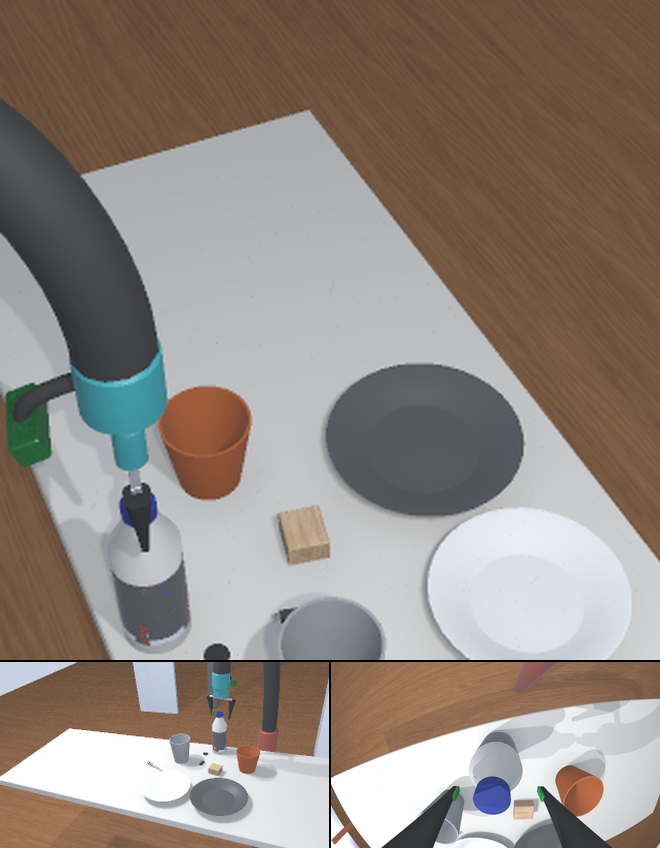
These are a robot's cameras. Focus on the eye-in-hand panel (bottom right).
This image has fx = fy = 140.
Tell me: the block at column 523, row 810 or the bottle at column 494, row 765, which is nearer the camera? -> The bottle.
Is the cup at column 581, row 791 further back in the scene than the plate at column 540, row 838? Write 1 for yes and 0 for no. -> 0
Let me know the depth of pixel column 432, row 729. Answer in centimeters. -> ~106.7cm.
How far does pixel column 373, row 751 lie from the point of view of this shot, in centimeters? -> ~116.0cm.
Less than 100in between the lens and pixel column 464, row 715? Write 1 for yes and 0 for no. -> 1
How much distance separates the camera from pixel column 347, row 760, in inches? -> ~48.7in.
